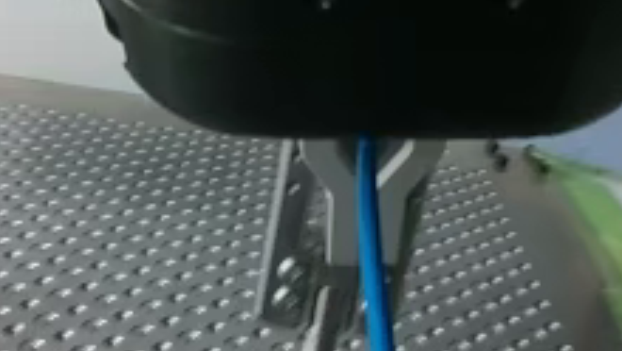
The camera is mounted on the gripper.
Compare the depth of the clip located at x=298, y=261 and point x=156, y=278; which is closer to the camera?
The clip located at x=298, y=261 is closest.
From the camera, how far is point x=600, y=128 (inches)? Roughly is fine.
Estimated at 29 inches.
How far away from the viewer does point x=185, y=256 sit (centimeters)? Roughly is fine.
It's 43 centimeters away.
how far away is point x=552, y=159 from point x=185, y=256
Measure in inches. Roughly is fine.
The distance is about 13 inches.
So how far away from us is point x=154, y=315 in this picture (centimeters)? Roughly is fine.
I'd say 38 centimeters.
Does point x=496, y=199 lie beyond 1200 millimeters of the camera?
no
